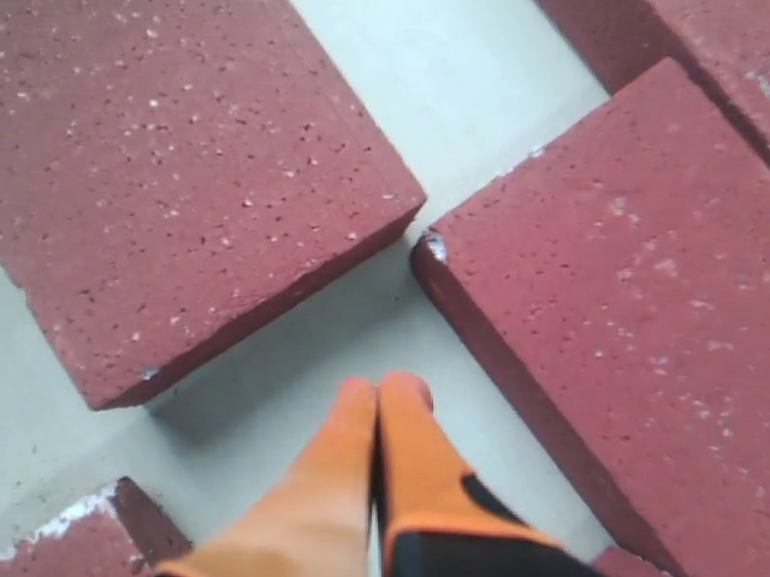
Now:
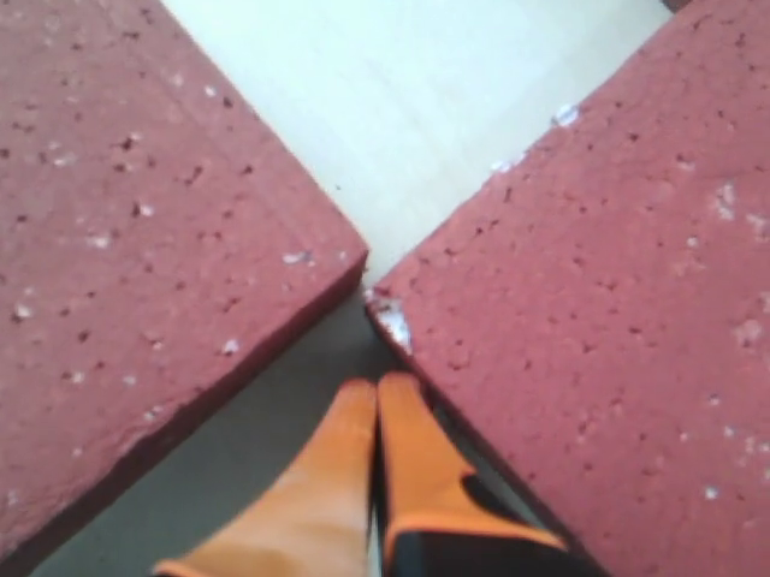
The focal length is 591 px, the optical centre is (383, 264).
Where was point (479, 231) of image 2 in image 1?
[486, 205]
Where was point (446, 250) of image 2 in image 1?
[469, 213]
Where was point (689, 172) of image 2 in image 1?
[600, 188]
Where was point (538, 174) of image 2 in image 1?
[520, 179]
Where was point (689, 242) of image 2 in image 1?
[597, 223]
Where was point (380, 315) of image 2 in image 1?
[429, 244]
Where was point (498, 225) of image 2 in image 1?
[497, 203]
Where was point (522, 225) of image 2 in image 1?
[510, 204]
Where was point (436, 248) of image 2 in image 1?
[463, 211]
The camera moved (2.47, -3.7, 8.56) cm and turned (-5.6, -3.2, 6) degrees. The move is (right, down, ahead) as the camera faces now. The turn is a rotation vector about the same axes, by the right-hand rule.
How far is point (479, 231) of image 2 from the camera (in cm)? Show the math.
Match in image 1: (486, 205)
Lens distortion: small
With the camera's turn undone = (486, 205) rotated by (5.6, 3.2, -6) degrees = (512, 132)
Disparity in y = 132 − 231 = -99 px
Pixels from centre = 132 − 264 = -132 px
Depth = (focal length × move down − pixels from centre × move ahead) / disparity = (591 × (-3.7) − (-132) × 8.56) / (-99) = (-2186.7 − (-1129.92)) / (-99) = -1056.78 / (-99) = 10.7 cm
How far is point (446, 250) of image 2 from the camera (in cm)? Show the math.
Match in image 1: (469, 213)
Lens distortion: small
With the camera's turn undone = (469, 213) rotated by (5.6, 3.2, -6) degrees = (495, 143)
Disparity in y = 143 − 250 = -107 px
Pixels from centre = 143 − 264 = -121 px
Depth = (focal length × move down − pixels from centre × move ahead) / disparity = (591 × (-3.7) − (-121) × 8.56) / (-107) = (-2186.7 − (-1035.76)) / (-107) = -1150.94 / (-107) = 10.8 cm
